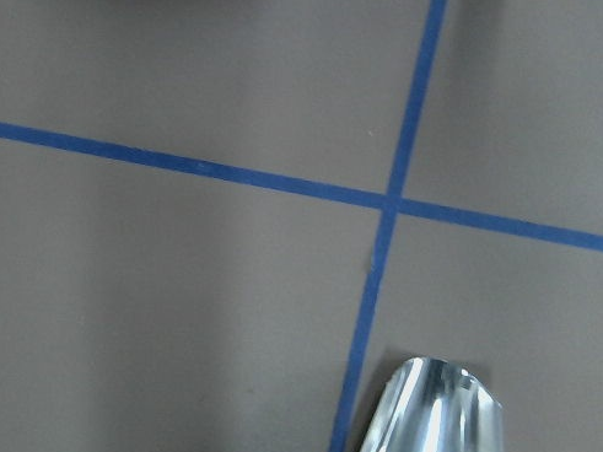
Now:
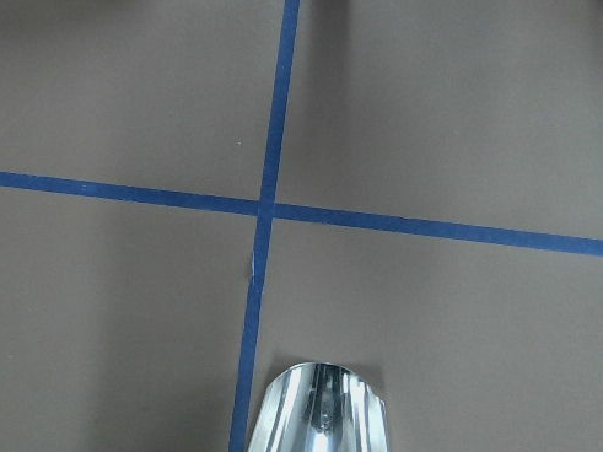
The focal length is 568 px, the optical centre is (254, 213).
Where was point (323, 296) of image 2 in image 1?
[442, 295]
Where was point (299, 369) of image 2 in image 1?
[418, 363]
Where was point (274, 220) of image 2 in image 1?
[399, 215]
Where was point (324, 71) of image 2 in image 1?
[468, 63]
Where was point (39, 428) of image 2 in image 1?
[146, 402]
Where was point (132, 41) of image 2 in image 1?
[262, 9]
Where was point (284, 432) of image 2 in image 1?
[398, 422]
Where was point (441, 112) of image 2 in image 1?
[584, 118]
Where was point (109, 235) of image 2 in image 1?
[227, 218]
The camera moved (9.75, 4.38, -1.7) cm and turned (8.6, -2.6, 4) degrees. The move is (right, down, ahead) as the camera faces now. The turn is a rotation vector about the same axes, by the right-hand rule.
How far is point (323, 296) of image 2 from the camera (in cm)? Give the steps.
In image 1: (442, 295)
Lens distortion: small
With the camera's turn undone = (442, 295) rotated by (-8.6, 2.6, -4) degrees = (486, 372)
Shift in x = 486 - 323 = 163 px
Pixels from centre = 486 - 254 = 232 px
Depth = (focal length × move right - pixels from centre × move ahead) / shift = (568 × 9.75 - 232 × (-1.7)) / 163 = (5538 - (-394.4)) / 163 = 5932.4 / 163 = 36.4 cm
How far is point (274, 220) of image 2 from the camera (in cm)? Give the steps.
In image 1: (399, 215)
Lens distortion: small
With the camera's turn undone = (399, 215) rotated by (-8.6, 2.6, -4) degrees = (431, 290)
Shift in x = 431 - 274 = 157 px
Pixels from centre = 431 - 254 = 177 px
Depth = (focal length × move right - pixels from centre × move ahead) / shift = (568 × 9.75 - 177 × (-1.7)) / 157 = (5538 - (-300.9)) / 157 = 5838.9 / 157 = 37.2 cm
